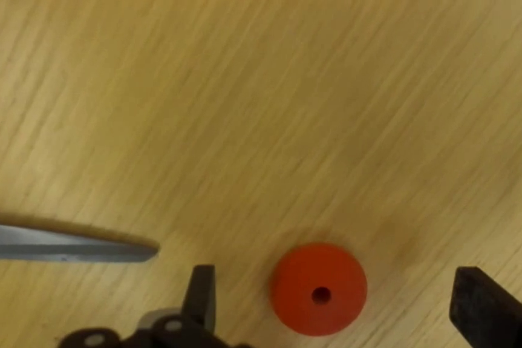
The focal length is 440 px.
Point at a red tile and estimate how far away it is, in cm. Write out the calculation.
Pixel: (318, 284)
Edge pixels: (268, 289), (367, 289)
Size in pixels = 367 - 268 = 99 px
Real size ≈ 3.7 cm
Depth = focal length × real size / size in pixels = 440 × 3.7 / 99 = 16.4 cm
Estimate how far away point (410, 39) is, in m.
0.15
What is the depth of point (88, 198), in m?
0.16
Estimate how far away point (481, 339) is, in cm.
14.0
